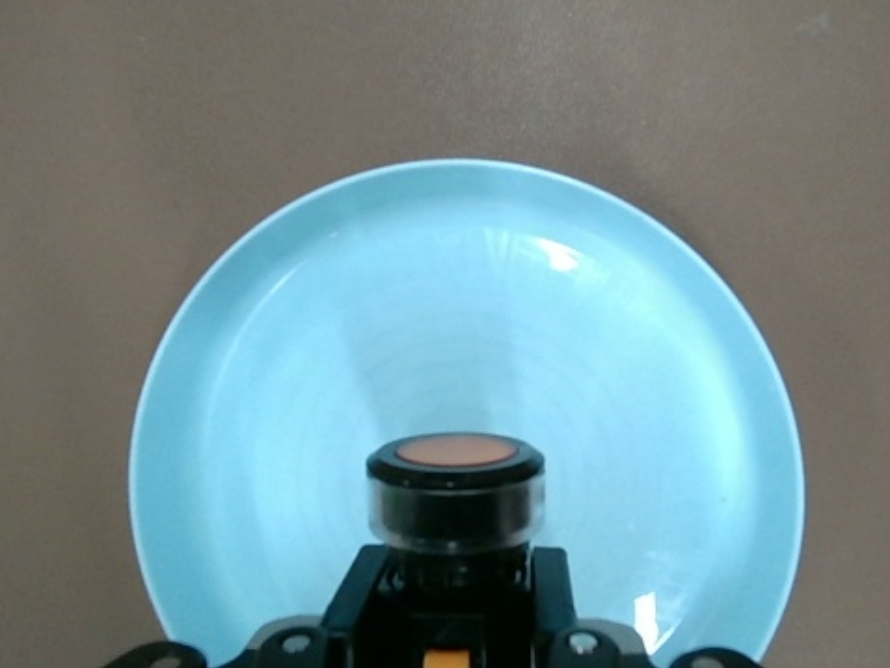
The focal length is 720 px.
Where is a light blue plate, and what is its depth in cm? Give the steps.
Location: (438, 294)
Endpoints: (138, 412), (790, 412)
Span in pixels = 790 - 138 = 652 px
Actual span ≈ 17.9 cm
Depth = focal length · actual span / span in pixels = 720 · 17.9 / 652 = 19.8 cm
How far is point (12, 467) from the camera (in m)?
0.225
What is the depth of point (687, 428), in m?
0.209
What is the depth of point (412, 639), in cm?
13.2
